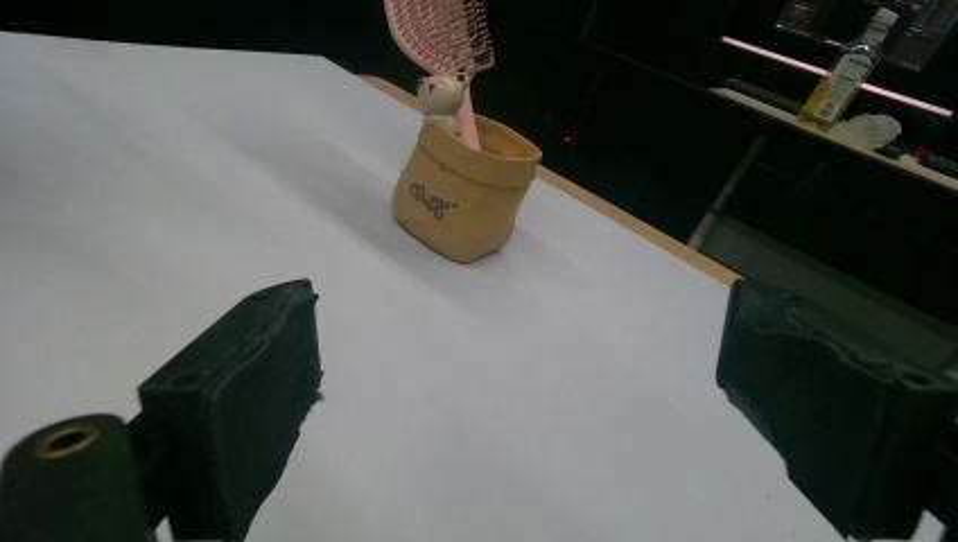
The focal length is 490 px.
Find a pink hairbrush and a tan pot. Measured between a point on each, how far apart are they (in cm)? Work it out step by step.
Pink hairbrush: at (437, 28), depth ≈ 31.8 cm
Tan pot: at (459, 190), depth ≈ 29.8 cm
Difference across the image ≈ 11.1 cm
Depth difference = 31.8 − 29.8 = 2.0 cm
Total distance = √(difference across the image² + depth difference²) = √(11.1² + 2.0²) = 11.3 cm
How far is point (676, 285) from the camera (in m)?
0.399
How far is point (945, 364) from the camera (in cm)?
135.7
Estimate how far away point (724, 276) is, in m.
0.486
